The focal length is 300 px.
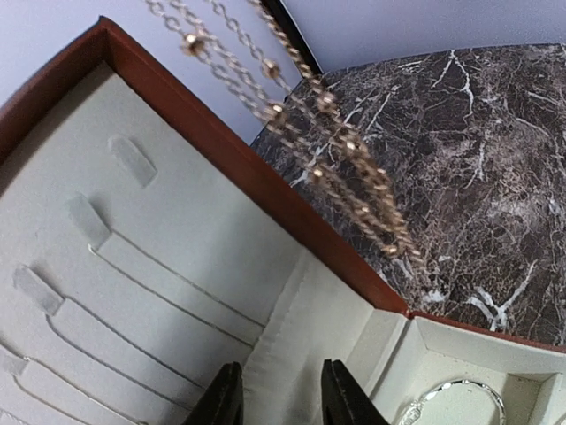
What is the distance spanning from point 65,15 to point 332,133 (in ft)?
1.309

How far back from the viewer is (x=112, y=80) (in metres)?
0.085

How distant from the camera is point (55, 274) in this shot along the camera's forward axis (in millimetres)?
74

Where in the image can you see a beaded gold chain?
(277,110)

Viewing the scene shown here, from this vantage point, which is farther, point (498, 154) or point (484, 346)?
point (498, 154)

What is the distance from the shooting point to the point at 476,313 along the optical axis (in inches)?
6.25

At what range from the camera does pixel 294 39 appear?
22.01 inches

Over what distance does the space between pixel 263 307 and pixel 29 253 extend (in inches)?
3.37

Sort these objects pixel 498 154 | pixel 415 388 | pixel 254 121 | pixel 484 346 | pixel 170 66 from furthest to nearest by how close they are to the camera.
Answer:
pixel 254 121 → pixel 170 66 → pixel 498 154 → pixel 415 388 → pixel 484 346

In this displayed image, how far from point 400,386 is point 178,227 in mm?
136

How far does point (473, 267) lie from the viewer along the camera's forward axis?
17.8cm

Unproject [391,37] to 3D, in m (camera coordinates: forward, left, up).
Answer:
(0.464, -0.212, 0.322)

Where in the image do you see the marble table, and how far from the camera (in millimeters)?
(478, 176), 220 millimeters

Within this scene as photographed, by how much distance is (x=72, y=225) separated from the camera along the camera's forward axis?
0.079 metres

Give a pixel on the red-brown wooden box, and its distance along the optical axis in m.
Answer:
(220, 155), 0.099 m

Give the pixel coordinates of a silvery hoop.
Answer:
[459, 384]

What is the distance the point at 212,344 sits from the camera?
0.102 metres

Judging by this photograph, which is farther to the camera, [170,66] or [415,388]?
[170,66]

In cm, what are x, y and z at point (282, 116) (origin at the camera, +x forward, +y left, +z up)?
(48.9, -1.2, 16.2)

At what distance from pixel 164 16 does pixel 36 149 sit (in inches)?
17.01

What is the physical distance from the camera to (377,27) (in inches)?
18.28
